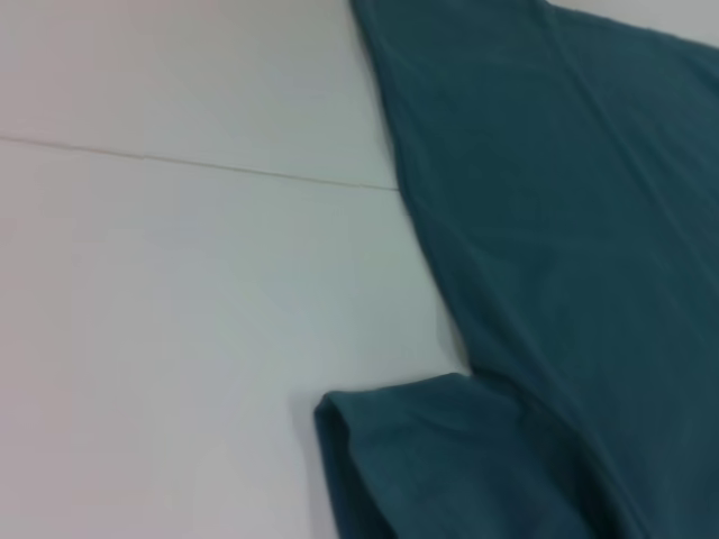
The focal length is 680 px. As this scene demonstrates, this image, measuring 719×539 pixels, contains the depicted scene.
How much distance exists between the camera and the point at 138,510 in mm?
209

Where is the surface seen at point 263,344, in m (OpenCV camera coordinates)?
(-0.034, 0.027, 0.264)

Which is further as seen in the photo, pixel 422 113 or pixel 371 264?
pixel 422 113

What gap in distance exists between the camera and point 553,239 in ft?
1.189

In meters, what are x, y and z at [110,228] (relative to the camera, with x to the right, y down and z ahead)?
(-0.099, -0.019, 0.282)

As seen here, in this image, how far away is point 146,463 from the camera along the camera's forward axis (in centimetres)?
21.9

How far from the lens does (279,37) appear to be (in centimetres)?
42.7

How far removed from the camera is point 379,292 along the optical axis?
30.2 centimetres

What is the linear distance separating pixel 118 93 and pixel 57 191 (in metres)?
0.077

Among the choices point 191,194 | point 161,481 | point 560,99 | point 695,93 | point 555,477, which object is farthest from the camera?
point 695,93

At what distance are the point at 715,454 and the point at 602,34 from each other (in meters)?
0.422

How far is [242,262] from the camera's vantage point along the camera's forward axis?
11.43 inches

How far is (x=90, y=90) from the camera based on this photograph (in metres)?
0.336

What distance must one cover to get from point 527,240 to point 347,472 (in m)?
0.173

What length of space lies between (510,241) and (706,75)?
36.0cm

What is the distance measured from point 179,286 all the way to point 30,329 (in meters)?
0.055

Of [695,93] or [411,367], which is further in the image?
[695,93]

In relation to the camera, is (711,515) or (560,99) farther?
(560,99)

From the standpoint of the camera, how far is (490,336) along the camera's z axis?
0.300m

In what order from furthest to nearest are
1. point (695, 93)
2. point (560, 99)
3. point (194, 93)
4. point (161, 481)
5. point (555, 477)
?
point (695, 93) > point (560, 99) > point (194, 93) > point (555, 477) > point (161, 481)

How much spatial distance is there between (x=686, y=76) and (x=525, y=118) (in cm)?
22.1

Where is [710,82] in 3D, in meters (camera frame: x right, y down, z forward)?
(0.302, -0.162, 0.583)

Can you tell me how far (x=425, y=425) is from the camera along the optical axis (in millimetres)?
259
